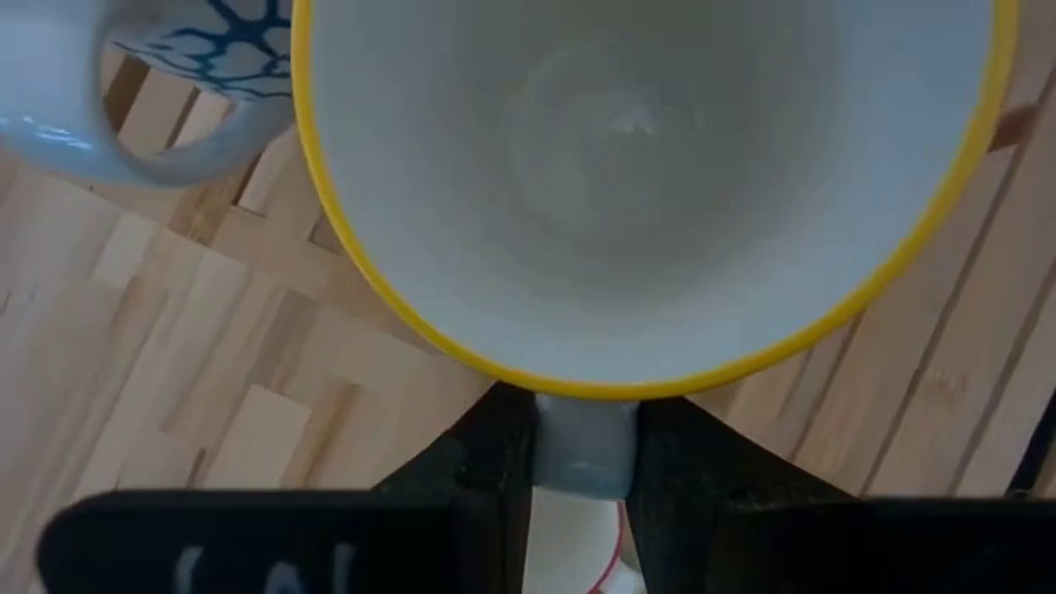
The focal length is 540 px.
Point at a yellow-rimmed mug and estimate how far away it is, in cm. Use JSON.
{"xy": [652, 183], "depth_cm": 11.1}
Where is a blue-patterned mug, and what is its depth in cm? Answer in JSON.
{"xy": [200, 68], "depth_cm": 11.0}
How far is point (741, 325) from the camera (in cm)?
7.3
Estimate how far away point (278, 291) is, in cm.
32.8
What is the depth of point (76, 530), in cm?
3.4
